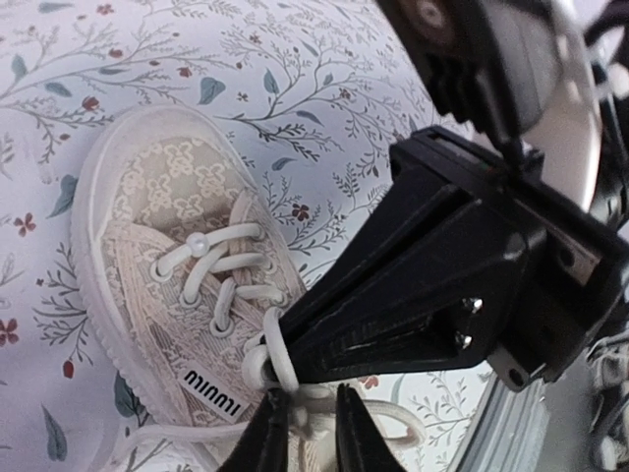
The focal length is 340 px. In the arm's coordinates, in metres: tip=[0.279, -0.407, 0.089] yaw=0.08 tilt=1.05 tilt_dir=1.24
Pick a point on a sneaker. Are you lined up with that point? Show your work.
Sneaker: pixel (182, 260)
Where the gripper would land if lowered straight down: (296, 400)
Error right in the picture ≈ -0.038 m
Error up in the picture ≈ 0.048 m
Picture right, in the arm's axes = (cos(yaw), sin(yaw)) = (cos(0.08), sin(0.08)) = (0.997, 0.080)
Picture up, in the arm's axes = (-sin(yaw), cos(yaw)) = (-0.080, 0.997)
Move = error right * picture right + error up * picture up = -0.038 * (0.997, 0.080) + 0.048 * (-0.080, 0.997) = (-0.042, 0.045) m
New position = tip + move = (0.279, -0.407) + (-0.042, 0.045) = (0.237, -0.362) m
Distance to move = sqrt((-0.042)^2 + 0.045^2) = 0.062 m
Lined up (within 0.02 m)? 0.062 >= 0.02, so no
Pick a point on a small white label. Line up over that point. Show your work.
Small white label: pixel (195, 379)
Where the gripper would land if lowered straight down: (296, 400)
Error right in the picture ≈ -0.030 m
Error up in the picture ≈ 0.005 m
Picture right, in the arm's axes = (cos(yaw), sin(yaw)) = (cos(0.08), sin(0.08)) = (0.997, 0.080)
Picture up, in the arm's axes = (-sin(yaw), cos(yaw)) = (-0.080, 0.997)
Move = error right * picture right + error up * picture up = -0.030 * (0.997, 0.080) + 0.005 * (-0.080, 0.997) = (-0.030, 0.003) m
New position = tip + move = (0.279, -0.407) + (-0.030, 0.003) = (0.249, -0.404) m
Distance to move = sqrt((-0.030)^2 + 0.003^2) = 0.030 m
Lined up already (within 0.02 m)? 0.030 >= 0.02, so no
